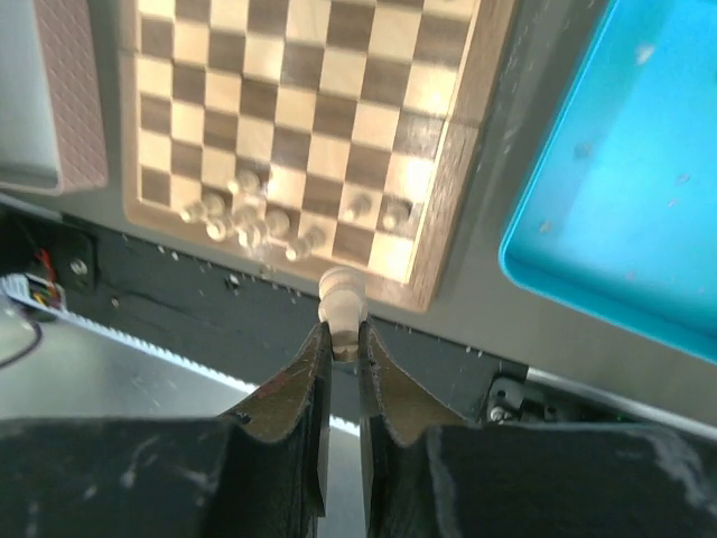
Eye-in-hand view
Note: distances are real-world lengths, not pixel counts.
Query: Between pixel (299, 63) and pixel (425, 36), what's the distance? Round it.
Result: Roughly 0.09 metres
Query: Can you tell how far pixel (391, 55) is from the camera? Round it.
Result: Roughly 0.29 metres
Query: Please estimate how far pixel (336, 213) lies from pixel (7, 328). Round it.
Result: Roughly 0.49 metres
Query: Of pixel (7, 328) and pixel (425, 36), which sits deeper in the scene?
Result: Pixel (7, 328)
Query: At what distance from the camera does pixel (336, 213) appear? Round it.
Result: Roughly 0.33 metres
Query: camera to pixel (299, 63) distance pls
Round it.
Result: Roughly 0.31 metres
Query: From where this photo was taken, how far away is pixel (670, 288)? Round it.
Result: Roughly 0.30 metres
